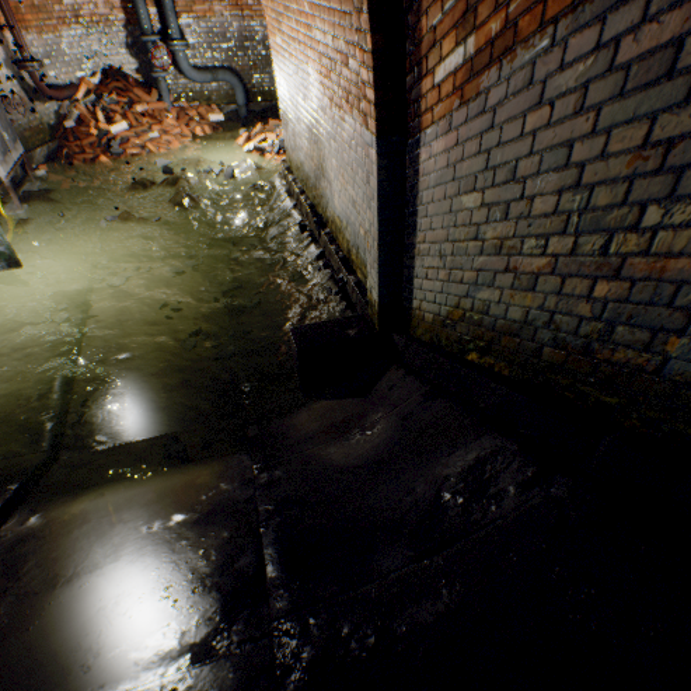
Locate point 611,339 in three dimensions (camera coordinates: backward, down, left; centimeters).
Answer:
(-164, -2, -102)

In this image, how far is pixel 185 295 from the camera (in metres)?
6.20

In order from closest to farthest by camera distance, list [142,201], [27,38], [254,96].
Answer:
[142,201] < [27,38] < [254,96]

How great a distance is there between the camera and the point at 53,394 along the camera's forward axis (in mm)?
4611

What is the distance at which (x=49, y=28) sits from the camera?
8970 millimetres

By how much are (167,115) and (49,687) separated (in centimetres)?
1085

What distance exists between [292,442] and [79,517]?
145 centimetres

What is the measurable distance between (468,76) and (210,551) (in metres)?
2.74

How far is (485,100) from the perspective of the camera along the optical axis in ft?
6.92

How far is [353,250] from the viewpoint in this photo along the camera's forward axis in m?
4.99

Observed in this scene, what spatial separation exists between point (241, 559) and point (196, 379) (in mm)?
2885

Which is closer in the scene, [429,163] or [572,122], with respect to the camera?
[572,122]

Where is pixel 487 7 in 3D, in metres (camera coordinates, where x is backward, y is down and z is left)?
(-1.95, -1.42, -0.61)

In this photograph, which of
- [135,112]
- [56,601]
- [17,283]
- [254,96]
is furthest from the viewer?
[254,96]

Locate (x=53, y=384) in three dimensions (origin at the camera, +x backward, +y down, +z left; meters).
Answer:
(-4.72, 0.41, 2.89)

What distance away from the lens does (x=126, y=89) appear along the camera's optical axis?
9.97 metres

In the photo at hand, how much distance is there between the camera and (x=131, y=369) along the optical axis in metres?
5.06

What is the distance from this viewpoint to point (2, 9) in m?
7.90

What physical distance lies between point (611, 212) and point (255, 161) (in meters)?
8.72

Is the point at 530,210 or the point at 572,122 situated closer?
the point at 572,122

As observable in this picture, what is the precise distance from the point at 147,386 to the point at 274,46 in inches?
204

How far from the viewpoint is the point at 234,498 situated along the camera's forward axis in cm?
292

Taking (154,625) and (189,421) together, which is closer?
(154,625)
